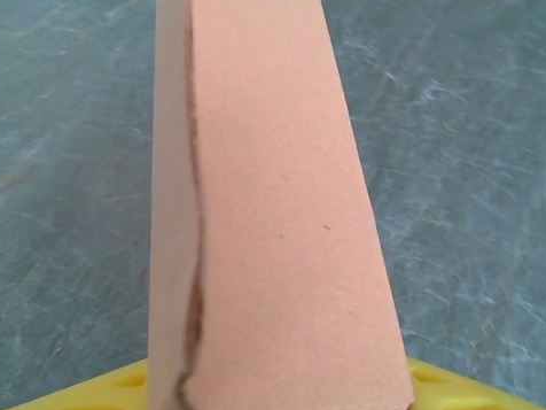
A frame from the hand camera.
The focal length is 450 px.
Question: In this picture, how far from the camera is the paper box at (265, 224)? Roughly is fine. Use a full sentence.
Answer: The paper box at (265, 224) lies at roughly 3 inches from the camera.

Question: Find the depth of point (110, 0). Roughly is fine. Use a full sentence.
Answer: Relative to the camera, point (110, 0) sits at a depth of 14 inches.

Question: How far away from the viewer does point (63, 221) sit? Roughly is fine. Use a full sentence.
Answer: The camera sees point (63, 221) at a depth of 10 inches.

Question: depth of point (468, 177)
Roughly is fine. Use a full sentence.
Answer: As far as I can tell, point (468, 177) is 11 inches from the camera.

Question: If you measured straight from point (146, 242) to point (63, 221) with a ruler, what would you get? Roughly is fine. Use a full sentence.
Answer: The straight-line distance between point (146, 242) and point (63, 221) is 2 inches.

Question: What's the distance to point (407, 343) from the camera position? Roughly is fine. Use a full sentence.
Answer: The camera is separated from point (407, 343) by 8 inches.

Question: From the camera, how far is point (54, 179)? Roughly is fine. Use a full sentence.
Answer: In this image, the depth of point (54, 179) is roughly 10 inches.

